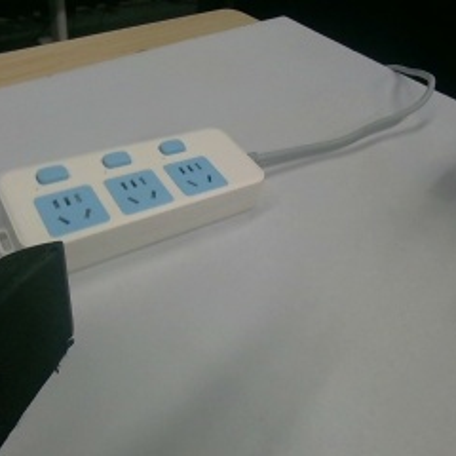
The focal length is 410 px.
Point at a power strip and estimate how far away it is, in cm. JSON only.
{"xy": [109, 200], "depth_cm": 24.9}
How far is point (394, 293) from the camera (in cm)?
28.1
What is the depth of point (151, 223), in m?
0.252
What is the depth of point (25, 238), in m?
0.219
